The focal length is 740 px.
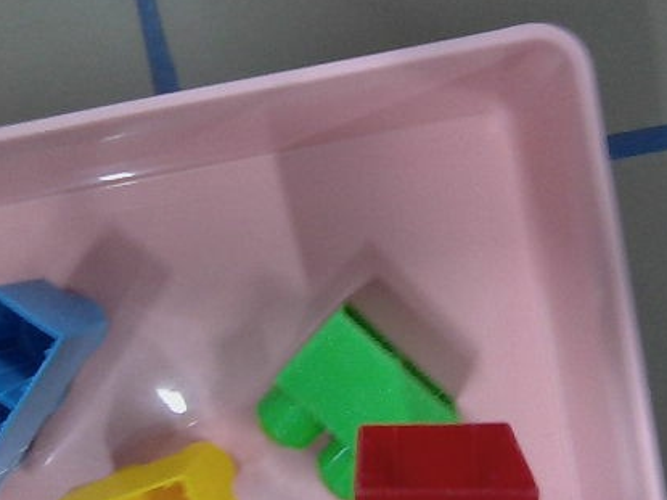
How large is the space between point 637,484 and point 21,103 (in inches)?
10.84

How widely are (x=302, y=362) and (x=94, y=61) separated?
0.492 ft

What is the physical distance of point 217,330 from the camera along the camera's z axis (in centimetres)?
31.6

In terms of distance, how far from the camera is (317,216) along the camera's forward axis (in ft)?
1.01

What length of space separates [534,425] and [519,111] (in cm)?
12.9

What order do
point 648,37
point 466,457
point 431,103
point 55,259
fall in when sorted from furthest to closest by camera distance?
1. point 55,259
2. point 648,37
3. point 431,103
4. point 466,457

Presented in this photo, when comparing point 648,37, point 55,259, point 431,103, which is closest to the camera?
point 431,103

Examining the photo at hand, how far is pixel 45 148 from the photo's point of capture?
0.24m

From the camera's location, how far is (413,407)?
0.900 ft

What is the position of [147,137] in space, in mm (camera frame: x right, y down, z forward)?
(-59, -36, 246)

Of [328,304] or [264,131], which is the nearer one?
[264,131]

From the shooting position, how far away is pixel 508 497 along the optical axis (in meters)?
0.13

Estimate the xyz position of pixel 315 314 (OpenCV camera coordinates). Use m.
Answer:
(-0.007, 0.027, 0.311)

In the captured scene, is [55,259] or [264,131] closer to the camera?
[264,131]

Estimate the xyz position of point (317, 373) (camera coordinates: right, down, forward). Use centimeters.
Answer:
(-0.6, 4.7, 27.8)

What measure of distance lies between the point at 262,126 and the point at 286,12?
75 millimetres

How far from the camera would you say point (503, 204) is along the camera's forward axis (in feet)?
0.98

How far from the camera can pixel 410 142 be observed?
0.30 metres

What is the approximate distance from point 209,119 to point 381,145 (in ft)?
0.29

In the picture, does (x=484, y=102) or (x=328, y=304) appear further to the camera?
(x=328, y=304)

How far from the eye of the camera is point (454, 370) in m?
0.31

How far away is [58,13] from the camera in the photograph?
31.5cm

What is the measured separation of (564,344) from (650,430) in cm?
8.6
